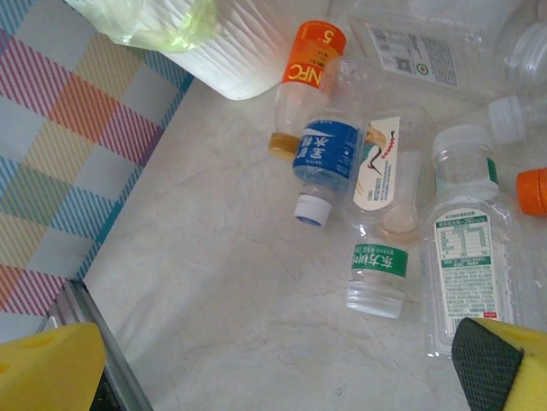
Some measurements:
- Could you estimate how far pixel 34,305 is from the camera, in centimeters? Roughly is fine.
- Around 66 centimeters.
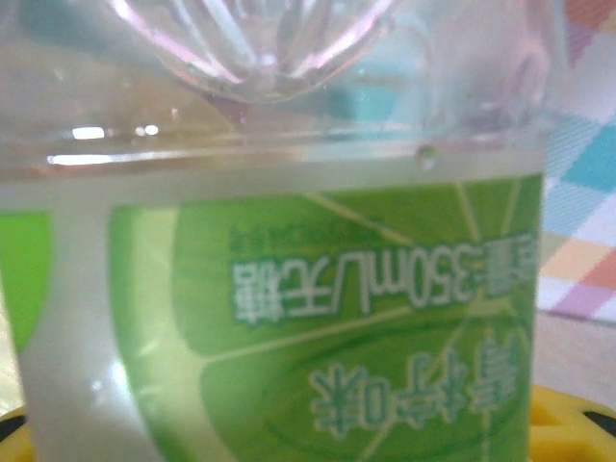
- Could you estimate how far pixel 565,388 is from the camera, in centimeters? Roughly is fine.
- Around 58 centimeters.
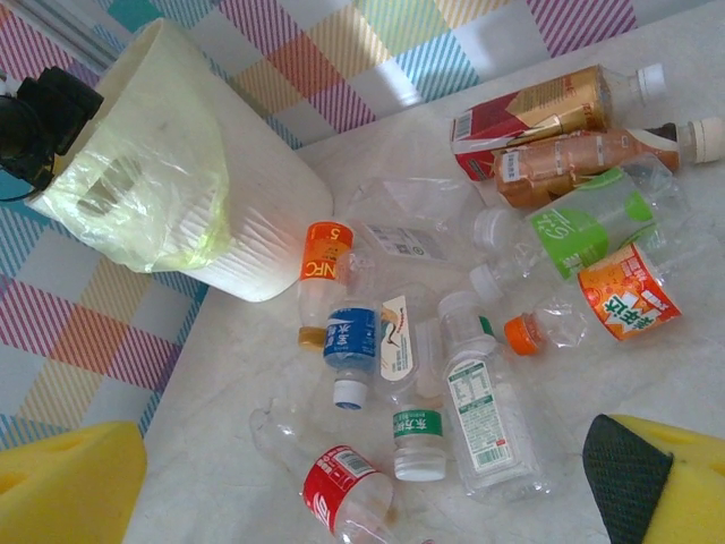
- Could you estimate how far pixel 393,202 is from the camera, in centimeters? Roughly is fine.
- Around 43 centimeters.
